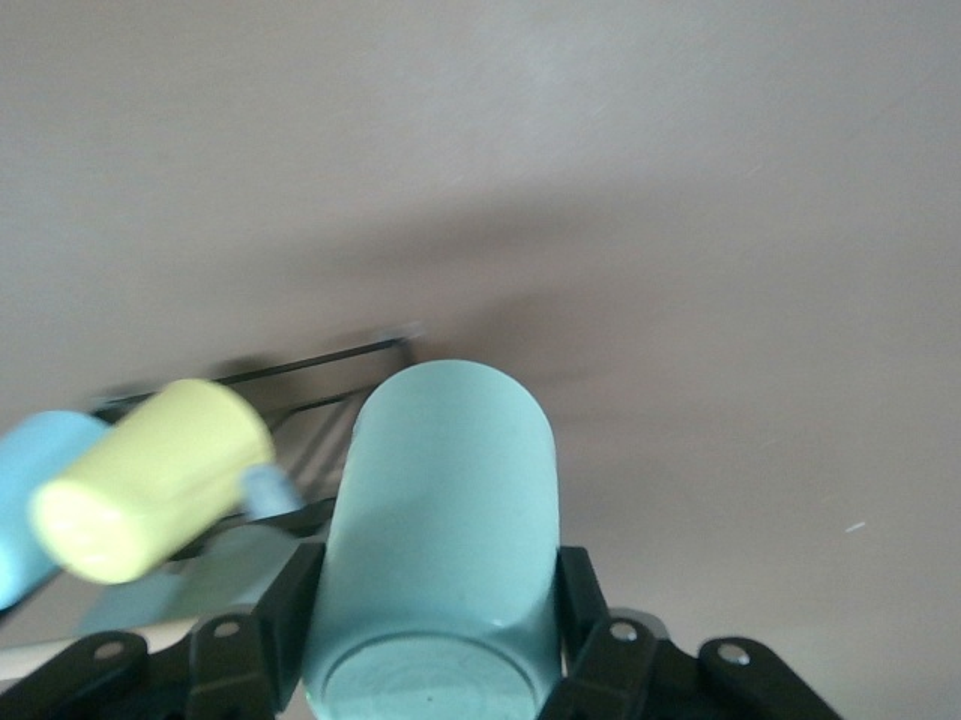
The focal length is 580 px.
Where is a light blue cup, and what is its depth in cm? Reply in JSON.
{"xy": [436, 626], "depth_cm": 11.7}
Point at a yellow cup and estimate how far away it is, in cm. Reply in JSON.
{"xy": [158, 480], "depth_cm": 25.5}
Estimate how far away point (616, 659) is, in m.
0.105
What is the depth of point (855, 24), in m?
0.310
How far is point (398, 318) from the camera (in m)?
0.377
